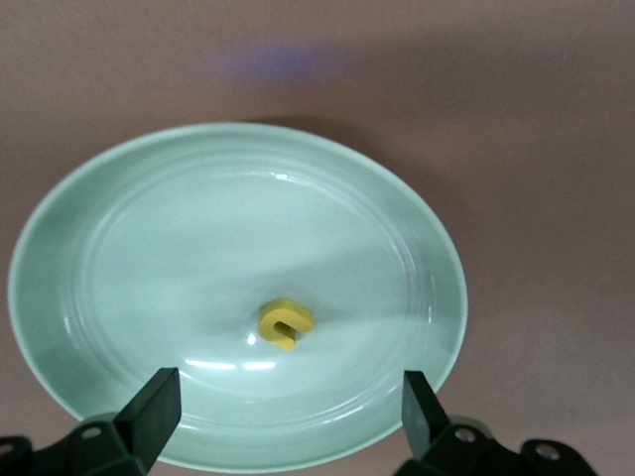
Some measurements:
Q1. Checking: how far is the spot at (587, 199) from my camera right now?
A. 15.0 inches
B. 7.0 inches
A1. B

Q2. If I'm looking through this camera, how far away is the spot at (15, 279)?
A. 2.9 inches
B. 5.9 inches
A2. B

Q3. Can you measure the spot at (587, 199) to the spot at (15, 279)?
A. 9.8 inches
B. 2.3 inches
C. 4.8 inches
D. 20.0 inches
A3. A

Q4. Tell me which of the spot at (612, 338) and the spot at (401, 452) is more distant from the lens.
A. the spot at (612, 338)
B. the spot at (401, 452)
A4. B

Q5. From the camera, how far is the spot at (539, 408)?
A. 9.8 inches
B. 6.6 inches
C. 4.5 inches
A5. A

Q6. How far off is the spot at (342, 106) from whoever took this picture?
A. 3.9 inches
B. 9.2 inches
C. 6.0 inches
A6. C

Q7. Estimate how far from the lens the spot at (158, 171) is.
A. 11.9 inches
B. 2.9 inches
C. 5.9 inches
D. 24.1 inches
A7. C

